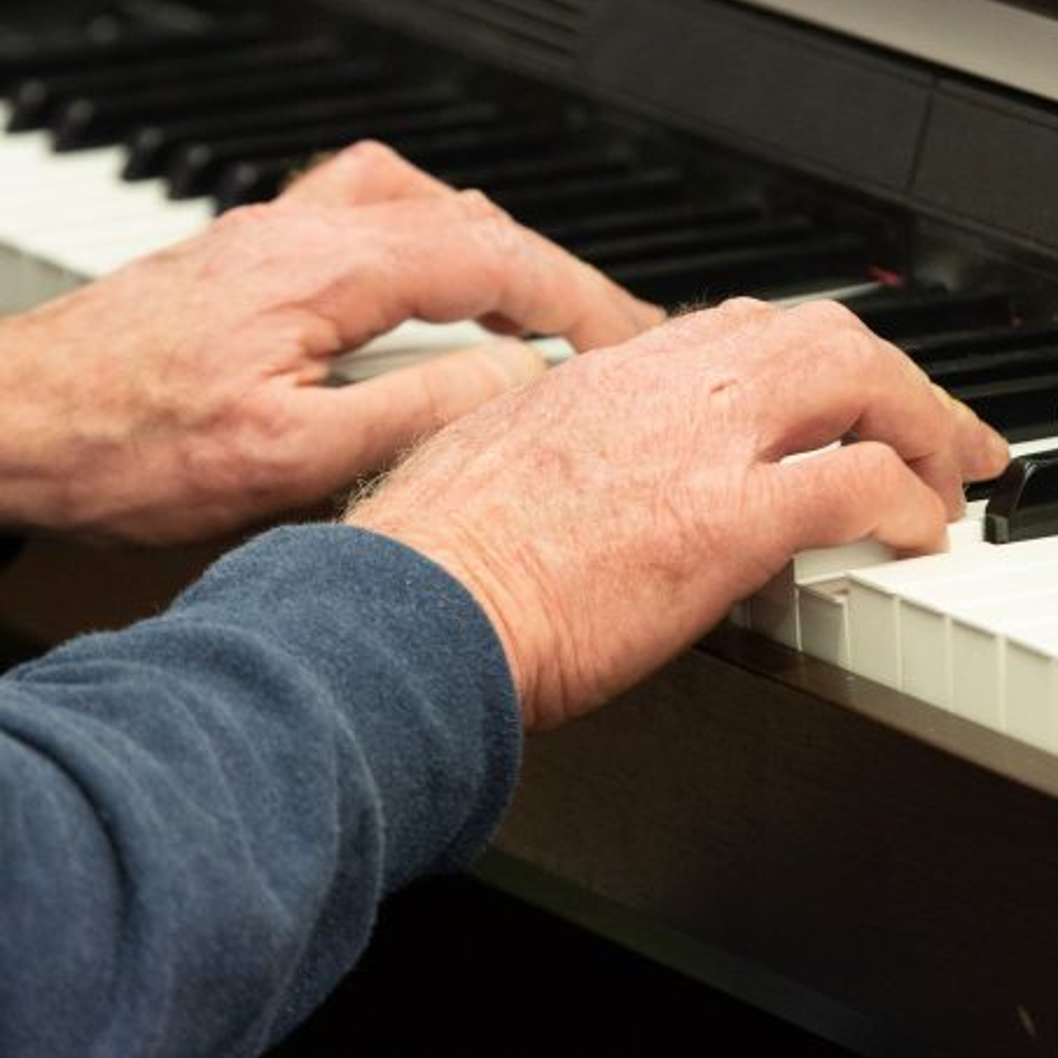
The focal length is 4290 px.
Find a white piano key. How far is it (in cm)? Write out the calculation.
Location: (825, 620)
Endpoints: (820, 580), (830, 664)
Apparent size = √((830 - 820)² + (664 - 580)²) = 85 px
True size ≈ 2.0 cm
Distance from the camera = focal length × true size / apparent size = 4290 × 2.0 / 85 = 100.9 cm
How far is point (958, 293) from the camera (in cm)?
118.2
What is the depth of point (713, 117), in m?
1.266
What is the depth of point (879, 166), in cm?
120.6
